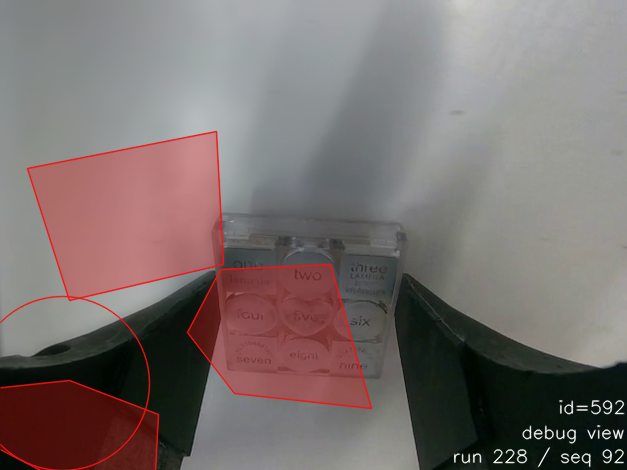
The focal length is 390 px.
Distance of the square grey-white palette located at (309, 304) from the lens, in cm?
13.6 centimetres

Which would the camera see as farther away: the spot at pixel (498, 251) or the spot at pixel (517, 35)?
the spot at pixel (498, 251)

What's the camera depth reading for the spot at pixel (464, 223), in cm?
13.4 centimetres

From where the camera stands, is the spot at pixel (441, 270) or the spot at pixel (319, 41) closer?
the spot at pixel (319, 41)

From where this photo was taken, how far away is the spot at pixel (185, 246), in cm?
15.9 centimetres

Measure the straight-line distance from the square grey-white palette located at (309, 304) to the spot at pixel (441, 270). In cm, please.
5.1 centimetres

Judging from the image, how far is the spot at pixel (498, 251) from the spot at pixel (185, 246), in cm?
12.0 centimetres

